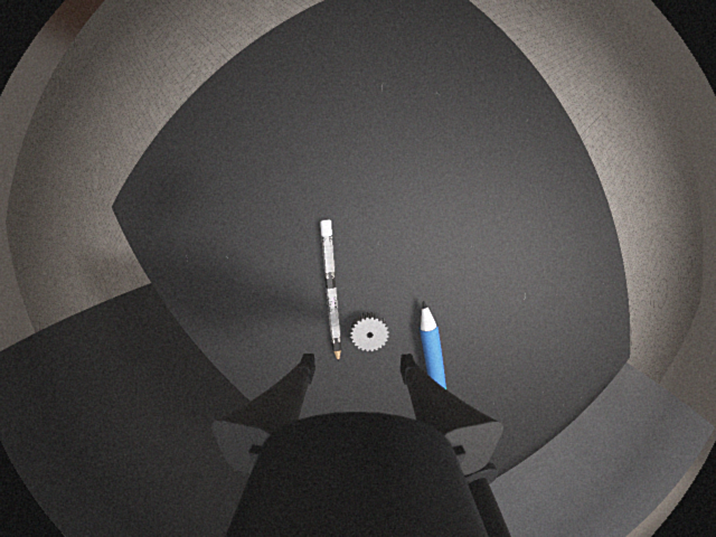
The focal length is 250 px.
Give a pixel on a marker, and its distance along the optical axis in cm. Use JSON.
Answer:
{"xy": [432, 346], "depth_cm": 22.8}

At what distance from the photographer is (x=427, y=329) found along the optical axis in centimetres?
22.6

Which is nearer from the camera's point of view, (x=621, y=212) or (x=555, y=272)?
(x=555, y=272)

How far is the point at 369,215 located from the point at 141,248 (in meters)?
0.284

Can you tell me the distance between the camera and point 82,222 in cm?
95.5

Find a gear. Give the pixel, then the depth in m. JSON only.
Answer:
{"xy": [369, 326], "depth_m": 0.227}

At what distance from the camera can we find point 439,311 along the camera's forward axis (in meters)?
0.240

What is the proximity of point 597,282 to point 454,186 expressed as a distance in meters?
0.272

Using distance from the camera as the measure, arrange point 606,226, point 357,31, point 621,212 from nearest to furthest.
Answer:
point 357,31 < point 606,226 < point 621,212

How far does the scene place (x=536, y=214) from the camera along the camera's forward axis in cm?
21.9

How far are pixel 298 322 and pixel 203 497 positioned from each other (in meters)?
0.488

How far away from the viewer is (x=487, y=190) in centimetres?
21.6

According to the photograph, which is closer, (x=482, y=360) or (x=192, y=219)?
(x=192, y=219)

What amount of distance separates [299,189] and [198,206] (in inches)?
4.50

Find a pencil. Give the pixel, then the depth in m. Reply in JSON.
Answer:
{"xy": [330, 286], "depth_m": 0.226}

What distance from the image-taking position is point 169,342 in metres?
0.497

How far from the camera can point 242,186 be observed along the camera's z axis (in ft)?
0.706

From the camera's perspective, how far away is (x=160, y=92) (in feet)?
2.701

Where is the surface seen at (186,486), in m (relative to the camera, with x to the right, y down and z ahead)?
(-0.344, 0.436, 0.268)

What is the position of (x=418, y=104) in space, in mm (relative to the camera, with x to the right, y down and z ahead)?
(59, -160, 199)
